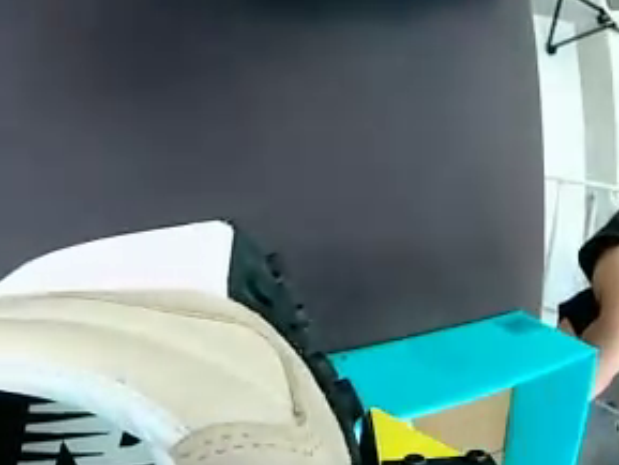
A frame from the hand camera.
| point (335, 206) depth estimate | 0.436 m |
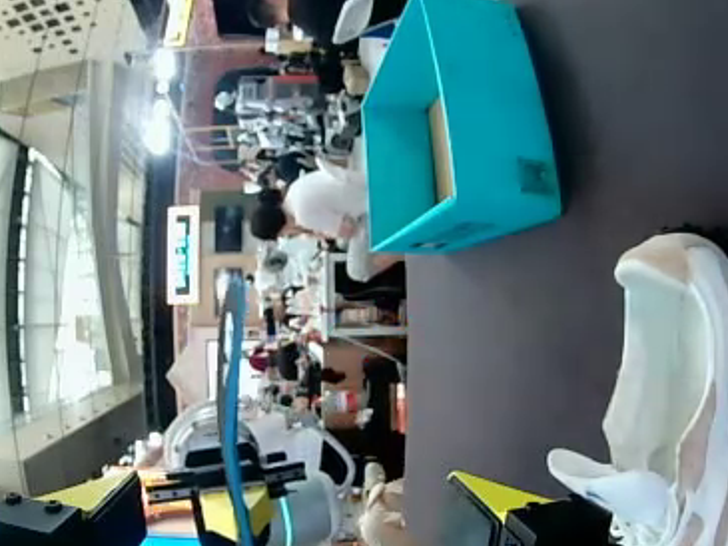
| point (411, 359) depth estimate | 0.968 m |
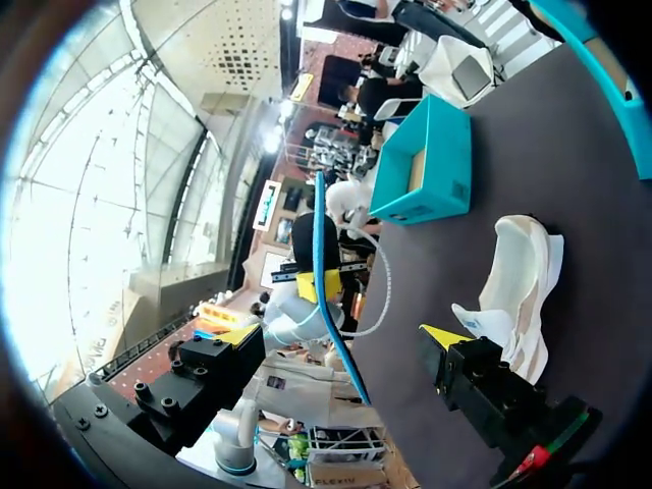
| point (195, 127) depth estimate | 4.251 m |
